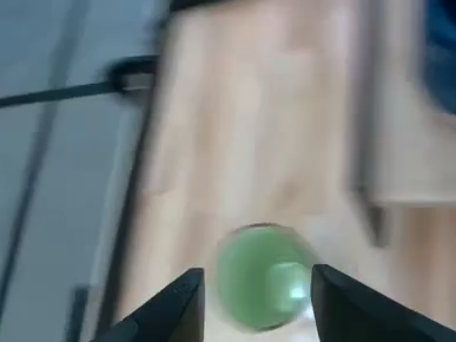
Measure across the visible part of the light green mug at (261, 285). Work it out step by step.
Physical span ≈ 8.8 cm
Endpoints: (254, 331), (272, 224)
Span in the image = √((272 − 254)² + (331 − 224)²) = 109 px
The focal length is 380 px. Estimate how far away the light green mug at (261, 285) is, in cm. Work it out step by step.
Depth = focal length × physical span / span in the image = 380 × 8.8 / 109 = 30.7 cm
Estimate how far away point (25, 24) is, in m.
2.41
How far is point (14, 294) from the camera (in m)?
1.78
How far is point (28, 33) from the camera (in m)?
2.37
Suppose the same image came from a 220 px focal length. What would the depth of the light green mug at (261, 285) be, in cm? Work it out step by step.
Depth = focal length × physical span / span in the image = 220 × 8.8 / 109 = 17.8 cm
